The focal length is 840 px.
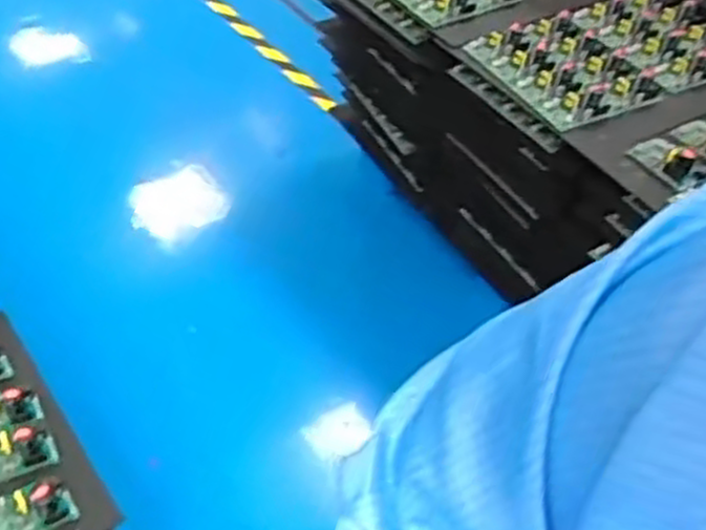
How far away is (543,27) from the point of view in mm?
1608

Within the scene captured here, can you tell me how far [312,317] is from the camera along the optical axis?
2.456m

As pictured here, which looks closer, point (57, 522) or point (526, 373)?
point (526, 373)

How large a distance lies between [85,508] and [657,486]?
954 millimetres

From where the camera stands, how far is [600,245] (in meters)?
1.432

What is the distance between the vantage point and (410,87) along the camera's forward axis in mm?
1751

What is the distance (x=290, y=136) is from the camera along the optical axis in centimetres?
257.2

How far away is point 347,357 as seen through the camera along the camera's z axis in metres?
2.344

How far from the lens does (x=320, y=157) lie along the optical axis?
2.326 m

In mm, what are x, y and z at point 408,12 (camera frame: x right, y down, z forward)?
(107, -490, 1647)

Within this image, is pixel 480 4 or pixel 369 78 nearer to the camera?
pixel 480 4

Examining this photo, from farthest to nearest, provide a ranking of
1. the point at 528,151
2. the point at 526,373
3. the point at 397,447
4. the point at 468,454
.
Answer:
the point at 528,151
the point at 397,447
the point at 468,454
the point at 526,373

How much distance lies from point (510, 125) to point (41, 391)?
90.4cm

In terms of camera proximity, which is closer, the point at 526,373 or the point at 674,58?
the point at 526,373

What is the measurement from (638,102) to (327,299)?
45.11 inches

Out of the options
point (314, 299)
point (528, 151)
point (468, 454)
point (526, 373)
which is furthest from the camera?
point (314, 299)

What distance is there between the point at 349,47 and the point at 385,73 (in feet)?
0.445

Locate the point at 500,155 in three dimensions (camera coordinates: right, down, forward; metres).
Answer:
(0.272, -0.201, 1.572)

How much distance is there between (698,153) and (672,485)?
4.015 feet

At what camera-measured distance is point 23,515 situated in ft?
3.273

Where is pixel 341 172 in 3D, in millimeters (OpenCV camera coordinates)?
(-31, -243, 2211)

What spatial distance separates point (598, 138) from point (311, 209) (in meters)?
1.157

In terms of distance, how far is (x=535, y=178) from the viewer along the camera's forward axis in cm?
150.6
